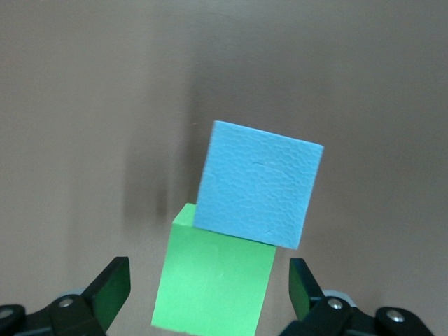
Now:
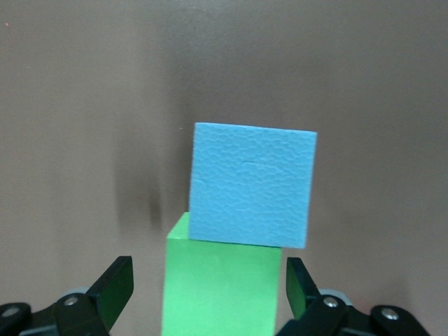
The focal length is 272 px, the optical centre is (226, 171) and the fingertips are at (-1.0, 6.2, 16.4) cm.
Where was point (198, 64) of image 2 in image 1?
[220, 65]
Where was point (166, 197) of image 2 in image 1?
[173, 189]
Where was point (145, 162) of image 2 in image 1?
[157, 152]
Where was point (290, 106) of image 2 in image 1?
[299, 118]
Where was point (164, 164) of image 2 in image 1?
[174, 156]
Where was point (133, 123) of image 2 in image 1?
[151, 116]
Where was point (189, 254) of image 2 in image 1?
[191, 241]
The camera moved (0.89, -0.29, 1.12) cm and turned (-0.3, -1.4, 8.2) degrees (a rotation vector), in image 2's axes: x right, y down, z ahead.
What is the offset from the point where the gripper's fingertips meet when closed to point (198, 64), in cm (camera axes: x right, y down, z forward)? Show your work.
Match in image 1: (220, 65)
Lens distortion: small
Without the rotation = (220, 65) rotated by (0.3, 1.4, -8.2) degrees = (211, 65)
Shift in x = 211 - 198 = 13 px
Pixels from centre = 211 - 226 = -15 px
Depth = (focal length * move right - pixels from centre * move ahead) / shift = (272 * 0.89 - (-15) * 1.12) / 13 = (242.08 - (-16.8)) / 13 = 258.88 / 13 = 19.9 cm
Right of the camera = (x - centre x) * depth / focal length = (198 - 226) * 19.9 / 272 = -2.0 cm
Down from the camera = (y - centre y) * depth / focal length = (64 - 171) * 19.9 / 272 = -7.8 cm
From the fingertips = (right, down, depth) - fingertips = (-2.0, -7.8, 19.9) - (-1.0, 6.2, 16.4) = (-1.0, -14.0, 3.5) cm
If I closed now, would that point be between the fingertips? no
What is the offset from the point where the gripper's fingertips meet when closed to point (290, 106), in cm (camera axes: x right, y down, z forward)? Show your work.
Match in image 1: (299, 118)
Lens distortion: small
Without the rotation = (299, 118) rotated by (0.3, 1.4, -8.2) degrees = (298, 106)
Shift in x = 298 - 290 = 8 px, too small to triangulate
Depth by eye ≈ 19.2 cm
Right of the camera = (x - centre x) * depth / focal length = (290 - 226) * 19.2 / 272 = 4.5 cm
Down from the camera = (y - centre y) * depth / focal length = (106 - 171) * 19.2 / 272 = -4.6 cm
From the fingertips = (right, down, depth) - fingertips = (4.5, -4.6, 19.2) - (-1.0, 6.2, 16.4) = (5.5, -10.8, 2.8) cm
If I closed now, would that point be between the fingertips? no
